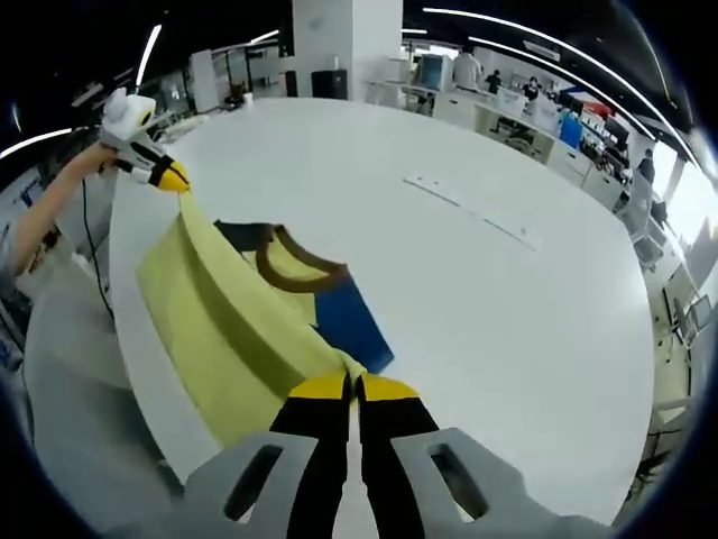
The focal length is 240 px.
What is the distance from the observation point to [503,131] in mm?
3181

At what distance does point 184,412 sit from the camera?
16.9 centimetres

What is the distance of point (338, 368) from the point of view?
129mm

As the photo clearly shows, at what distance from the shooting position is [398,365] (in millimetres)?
219

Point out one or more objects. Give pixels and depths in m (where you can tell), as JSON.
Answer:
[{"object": "blue panel", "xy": [352, 326], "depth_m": 0.241}, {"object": "thin pale strip", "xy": [471, 211], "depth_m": 0.384}, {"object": "white column", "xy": [346, 45]}, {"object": "counter", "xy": [505, 314], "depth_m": 0.250}]

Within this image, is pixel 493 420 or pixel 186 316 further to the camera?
pixel 186 316

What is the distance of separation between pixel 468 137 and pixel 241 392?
0.93 metres

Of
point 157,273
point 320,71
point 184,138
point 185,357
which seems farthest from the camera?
point 320,71

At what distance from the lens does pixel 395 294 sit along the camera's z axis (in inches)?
10.73

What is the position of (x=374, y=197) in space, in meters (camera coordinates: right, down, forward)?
(0.033, -0.129, 0.402)

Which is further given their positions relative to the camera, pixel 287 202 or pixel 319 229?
pixel 287 202

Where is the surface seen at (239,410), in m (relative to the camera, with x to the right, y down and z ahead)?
(-0.110, 0.133, 0.179)

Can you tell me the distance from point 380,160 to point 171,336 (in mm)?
523

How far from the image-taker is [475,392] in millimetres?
195

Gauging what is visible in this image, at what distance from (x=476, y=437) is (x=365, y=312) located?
0.586 feet

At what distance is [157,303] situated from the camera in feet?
0.77

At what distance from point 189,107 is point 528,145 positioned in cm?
768.0

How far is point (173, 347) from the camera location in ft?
0.69
